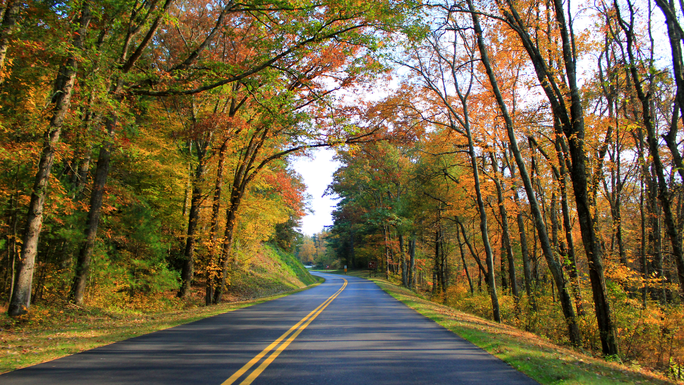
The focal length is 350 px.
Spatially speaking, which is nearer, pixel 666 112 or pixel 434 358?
pixel 434 358

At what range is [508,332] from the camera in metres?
9.37

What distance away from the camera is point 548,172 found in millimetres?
19000

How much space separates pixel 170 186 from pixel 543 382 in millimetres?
15555

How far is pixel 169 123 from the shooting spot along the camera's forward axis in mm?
16391

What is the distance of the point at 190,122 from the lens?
16328mm

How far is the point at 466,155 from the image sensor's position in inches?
853

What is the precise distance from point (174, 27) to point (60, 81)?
21.4ft

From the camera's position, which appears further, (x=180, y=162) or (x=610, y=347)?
(x=180, y=162)

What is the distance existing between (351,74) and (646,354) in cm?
1390

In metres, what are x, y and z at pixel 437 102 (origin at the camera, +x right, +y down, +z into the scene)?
(4.79, -4.47, 17.50)

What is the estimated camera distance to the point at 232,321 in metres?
9.50

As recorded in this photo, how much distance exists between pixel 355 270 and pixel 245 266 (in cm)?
4607

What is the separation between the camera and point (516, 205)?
56.1ft

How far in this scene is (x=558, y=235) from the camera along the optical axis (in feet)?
46.5

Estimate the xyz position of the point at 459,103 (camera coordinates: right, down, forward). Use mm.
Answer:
(6092, -4626, 18141)

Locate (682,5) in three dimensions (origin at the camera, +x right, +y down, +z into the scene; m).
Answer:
(8.44, -4.64, 8.67)

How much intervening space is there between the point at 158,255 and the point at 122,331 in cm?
760

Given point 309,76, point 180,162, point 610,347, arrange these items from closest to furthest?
point 610,347 → point 309,76 → point 180,162

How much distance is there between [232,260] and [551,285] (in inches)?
772

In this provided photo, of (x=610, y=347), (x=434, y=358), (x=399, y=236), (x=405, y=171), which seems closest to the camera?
(x=434, y=358)

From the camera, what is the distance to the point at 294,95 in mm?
12727
